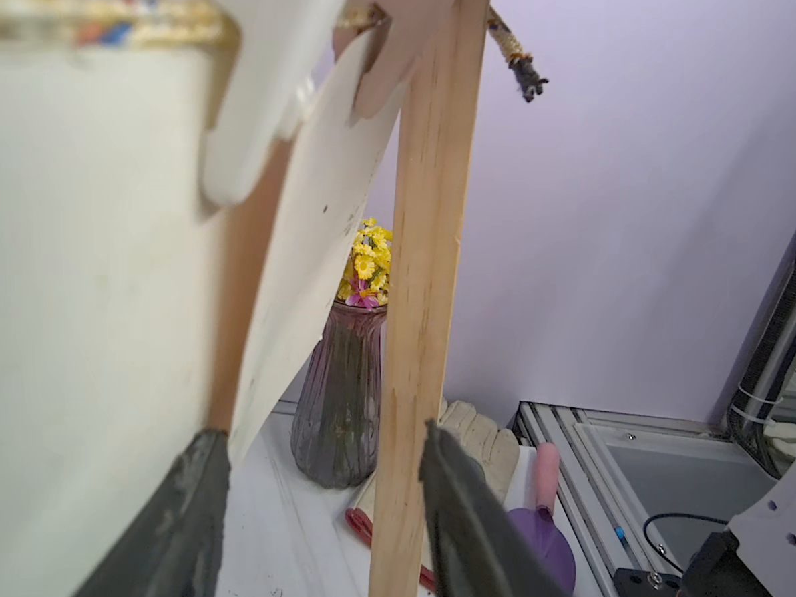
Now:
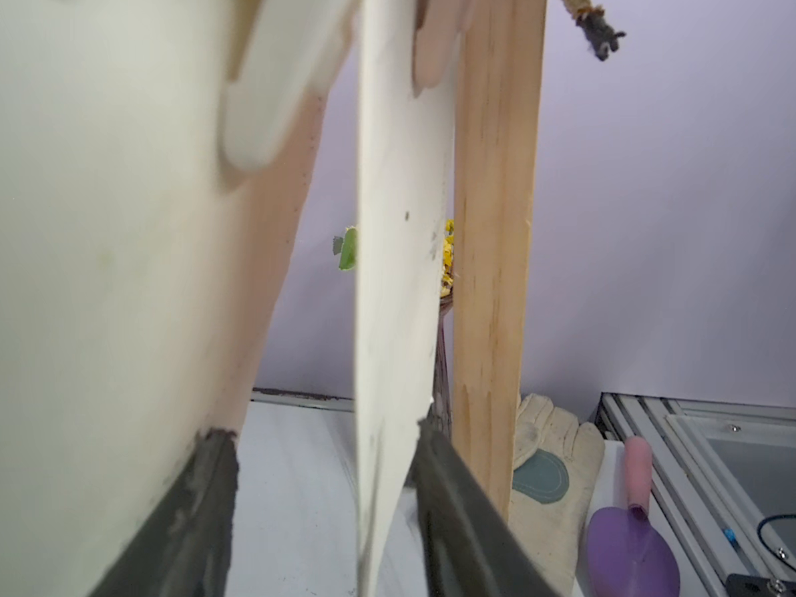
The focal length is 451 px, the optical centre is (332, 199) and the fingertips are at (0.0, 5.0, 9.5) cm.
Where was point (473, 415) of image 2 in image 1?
[400, 417]
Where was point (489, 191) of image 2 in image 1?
[425, 210]
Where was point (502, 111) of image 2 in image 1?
[441, 137]
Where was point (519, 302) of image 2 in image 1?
[446, 313]
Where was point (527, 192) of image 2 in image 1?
[459, 213]
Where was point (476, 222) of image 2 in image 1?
[412, 237]
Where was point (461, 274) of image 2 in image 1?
[396, 284]
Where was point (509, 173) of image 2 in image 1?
[444, 194]
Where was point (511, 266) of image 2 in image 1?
[441, 281]
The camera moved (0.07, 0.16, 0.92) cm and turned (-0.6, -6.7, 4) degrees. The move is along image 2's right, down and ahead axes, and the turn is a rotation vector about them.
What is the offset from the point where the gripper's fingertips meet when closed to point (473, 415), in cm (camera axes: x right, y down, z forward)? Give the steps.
In image 1: (400, 417)
Lens distortion: small
Corrected for the turn = (400, 417) rotated by (0.6, 6.7, -4) degrees = (470, 410)
Shift in y = 410 - 415 = -5 px, too small to triangulate
Depth by eye ≈ 20.1 cm
Right of the camera ≈ 6.3 cm
Down from the camera ≈ 9.1 cm
From the fingertips = (right, down, depth) - fingertips = (6.3, 9.1, 20.1) - (0.0, 5.0, 9.5) = (6.3, 4.1, 10.6) cm
Would the fingertips close on that exact spot? no
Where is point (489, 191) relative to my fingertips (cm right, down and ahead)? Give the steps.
In image 1: (425, 210)
Lens distortion: small
Corrected for the turn = (425, 210) rotated by (0.6, 6.7, -4) degrees = (482, 197)
Shift in x = 482 - 489 = -7 px, too small to triangulate
Depth by eye ≈ 16.6 cm
Right of the camera = (x - centre x) × depth / focal length = (489 - 332) × 16.6 / 451 = 5.8 cm
Down from the camera = (y - centre y) × depth / focal length = (191 - 199) × 16.6 / 451 = -0.3 cm
From the fingertips = (right, down, depth) - fingertips = (5.8, -0.3, 16.6) - (0.0, 5.0, 9.5) = (5.8, -5.3, 7.1) cm
Would the fingertips close on that exact spot? no
